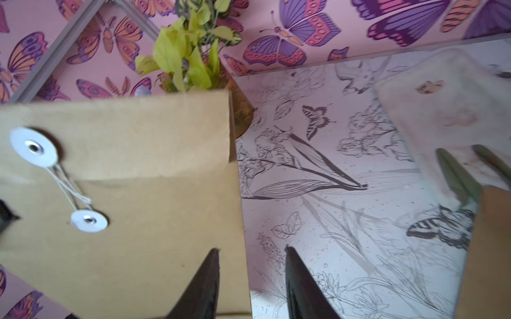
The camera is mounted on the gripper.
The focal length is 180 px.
The gripper should point straight at the plant. How far must it move in each in-plane direction? Round it.
=> 0.14 meters left and 0.12 meters up to line up with the plant.
The gripper should point straight at the brown paper located at (146, 148). How far must it move in each in-plane direction? Round it.
=> 0.06 meters left and 0.04 meters up to line up with the brown paper located at (146, 148).
How far do the arm's fingertips sit from the white disc located at (89, 221)? Round it.
=> 0.13 meters, roughly.
